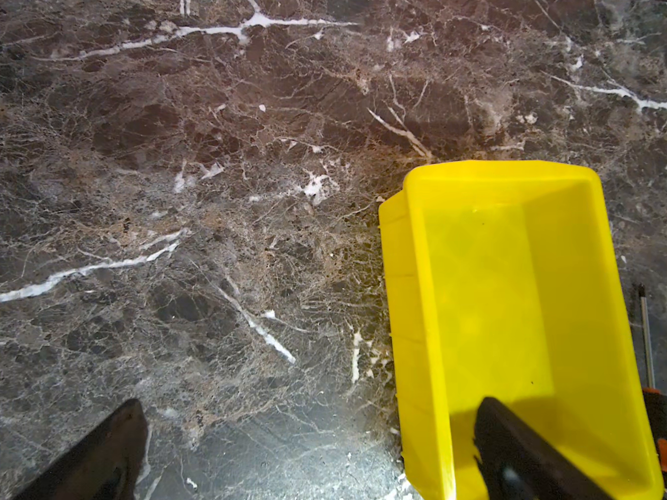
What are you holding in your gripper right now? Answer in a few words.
Nothing, the gripper is empty.
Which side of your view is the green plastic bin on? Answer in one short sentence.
The plastic bin is yellow, not green, and it's on the right.
From the camera, how far is the spot at <169, 436> (centimetres)? No need to be exact.
25 cm
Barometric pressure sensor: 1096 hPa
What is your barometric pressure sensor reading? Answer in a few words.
1096 hPa
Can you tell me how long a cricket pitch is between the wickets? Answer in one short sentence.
A cricket pitch is 22 yards long, or about 20 metres.
What is the depth value of the spot at <577, 359> (centimetres)? No need to be exact.
31 cm
So how far away from us is the bin seen at <413, 299> in this picture (centimetres)? No need to be exact.
25 cm
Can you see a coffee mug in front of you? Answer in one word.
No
